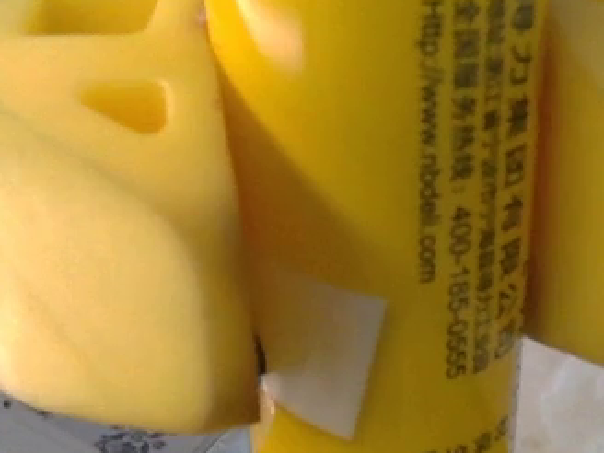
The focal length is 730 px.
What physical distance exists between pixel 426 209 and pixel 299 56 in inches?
0.52

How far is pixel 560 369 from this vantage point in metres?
0.50

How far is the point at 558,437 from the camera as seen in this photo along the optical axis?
1.524 ft

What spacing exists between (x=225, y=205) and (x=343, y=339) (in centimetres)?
1.6

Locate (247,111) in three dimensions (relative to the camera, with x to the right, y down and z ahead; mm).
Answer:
(-4, -8, 50)

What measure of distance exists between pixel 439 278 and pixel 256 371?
14mm

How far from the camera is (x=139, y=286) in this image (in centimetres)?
4.6

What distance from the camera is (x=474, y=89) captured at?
47 millimetres

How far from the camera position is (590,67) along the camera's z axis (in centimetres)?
4.9

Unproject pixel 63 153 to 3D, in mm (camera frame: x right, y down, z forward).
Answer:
(-15, -5, 46)

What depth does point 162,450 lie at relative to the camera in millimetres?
876

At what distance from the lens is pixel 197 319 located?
44mm

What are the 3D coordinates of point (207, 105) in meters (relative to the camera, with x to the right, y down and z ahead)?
(-0.006, -0.008, 0.048)

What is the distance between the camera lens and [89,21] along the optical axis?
62mm

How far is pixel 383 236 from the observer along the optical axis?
5.0cm

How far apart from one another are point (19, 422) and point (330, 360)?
0.42 meters

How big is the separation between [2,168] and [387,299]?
0.03m
